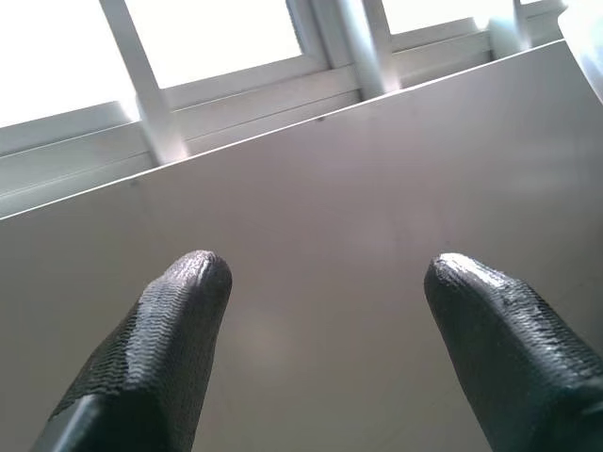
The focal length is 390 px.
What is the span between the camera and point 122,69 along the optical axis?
289mm

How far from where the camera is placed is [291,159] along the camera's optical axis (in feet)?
0.820

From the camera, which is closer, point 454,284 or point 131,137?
point 454,284

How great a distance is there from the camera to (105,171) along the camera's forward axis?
0.891 feet

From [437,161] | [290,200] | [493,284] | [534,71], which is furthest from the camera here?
[534,71]

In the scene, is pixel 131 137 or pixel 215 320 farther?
pixel 131 137

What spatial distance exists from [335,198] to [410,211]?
0.075 metres

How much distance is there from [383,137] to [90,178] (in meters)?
0.213

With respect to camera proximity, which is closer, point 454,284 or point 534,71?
point 454,284

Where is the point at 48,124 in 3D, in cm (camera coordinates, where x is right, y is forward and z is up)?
(-17.2, 26.1, 6.9)

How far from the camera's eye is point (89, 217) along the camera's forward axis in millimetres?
196

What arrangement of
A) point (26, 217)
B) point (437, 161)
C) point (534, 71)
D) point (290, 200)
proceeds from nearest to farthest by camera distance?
1. point (26, 217)
2. point (290, 200)
3. point (437, 161)
4. point (534, 71)

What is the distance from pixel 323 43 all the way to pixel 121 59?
0.169m

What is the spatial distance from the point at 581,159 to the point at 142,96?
48.0cm

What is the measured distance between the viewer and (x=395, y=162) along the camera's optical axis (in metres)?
0.298

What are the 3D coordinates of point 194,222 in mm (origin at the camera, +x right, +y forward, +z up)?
(-62, 220, 2)

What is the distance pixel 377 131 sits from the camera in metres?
0.288

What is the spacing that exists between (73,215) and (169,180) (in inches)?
1.96

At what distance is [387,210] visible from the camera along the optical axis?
297 mm

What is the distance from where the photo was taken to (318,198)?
0.860 ft

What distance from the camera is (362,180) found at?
0.282 m

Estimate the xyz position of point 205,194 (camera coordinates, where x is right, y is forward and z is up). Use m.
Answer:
(-0.056, 0.223, 0.018)

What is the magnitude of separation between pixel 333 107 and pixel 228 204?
18.1cm
